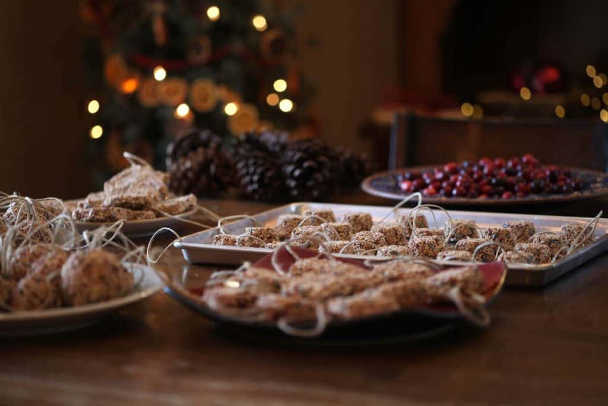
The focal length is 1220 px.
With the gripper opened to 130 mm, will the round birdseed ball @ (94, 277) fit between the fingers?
yep

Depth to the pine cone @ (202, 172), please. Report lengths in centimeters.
175.2 cm

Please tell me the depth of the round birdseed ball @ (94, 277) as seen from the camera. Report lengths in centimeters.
105.7 cm

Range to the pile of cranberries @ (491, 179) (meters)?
1.571 m

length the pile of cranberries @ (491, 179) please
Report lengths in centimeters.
23.8 cm

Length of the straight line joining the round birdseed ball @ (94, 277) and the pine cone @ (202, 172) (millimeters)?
704 mm

